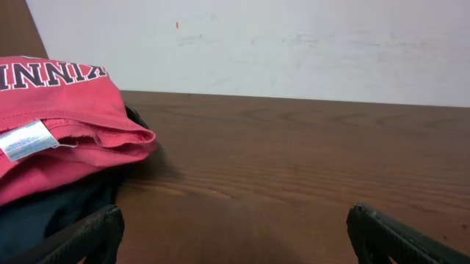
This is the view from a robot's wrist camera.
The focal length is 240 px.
Distance from the fingertips to the red cloth at 77,106: 22.7 centimetres.
